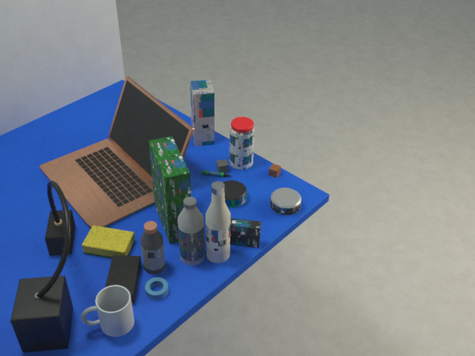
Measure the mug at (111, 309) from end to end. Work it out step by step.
Real size ≈ 9.9 cm
Endpoints: (102, 329), (123, 287)
Apparent size = √((123 - 102)² + (329 - 287)²) = 47 px
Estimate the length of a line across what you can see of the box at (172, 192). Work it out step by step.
Real size ≈ 27.0 cm
Endpoints: (167, 137), (177, 241)
Apparent size = √((177 - 167)² + (241 - 137)²) = 104 px
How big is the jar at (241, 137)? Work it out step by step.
Real size ≈ 16.0 cm
Endpoints: (240, 169), (243, 116)
Apparent size = √((243 - 240)² + (169 - 116)²) = 53 px
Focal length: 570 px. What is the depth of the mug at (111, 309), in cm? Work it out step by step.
Depth = focal length × real size / apparent size = 570 × 9.9 / 47 = 120.1 cm
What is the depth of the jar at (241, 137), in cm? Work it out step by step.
Depth = focal length × real size / apparent size = 570 × 16.0 / 53 = 172.1 cm
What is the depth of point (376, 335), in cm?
226.5
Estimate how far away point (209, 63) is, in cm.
396.1
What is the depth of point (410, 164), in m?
3.13
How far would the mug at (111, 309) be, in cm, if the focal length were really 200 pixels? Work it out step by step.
Depth = focal length × real size / apparent size = 200 × 9.9 / 47 = 42.1 cm
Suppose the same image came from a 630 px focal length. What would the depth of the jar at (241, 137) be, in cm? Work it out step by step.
Depth = focal length × real size / apparent size = 630 × 16.0 / 53 = 190.2 cm
